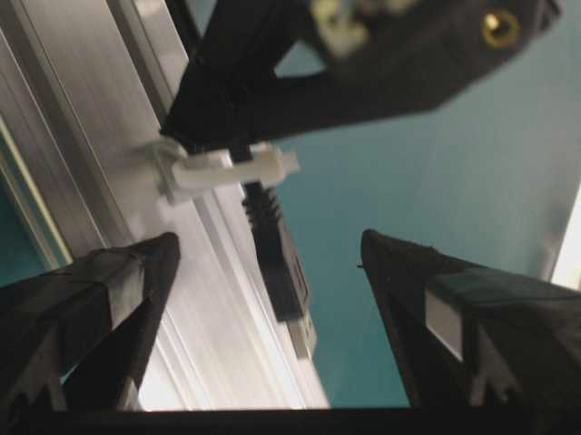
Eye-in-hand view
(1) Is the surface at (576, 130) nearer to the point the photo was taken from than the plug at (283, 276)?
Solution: nope
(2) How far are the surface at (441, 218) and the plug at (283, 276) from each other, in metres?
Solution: 0.17
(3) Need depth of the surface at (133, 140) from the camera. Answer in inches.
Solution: 6
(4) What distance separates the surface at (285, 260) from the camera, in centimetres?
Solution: 14
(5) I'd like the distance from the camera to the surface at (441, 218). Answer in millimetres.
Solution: 289
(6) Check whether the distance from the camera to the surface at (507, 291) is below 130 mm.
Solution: yep
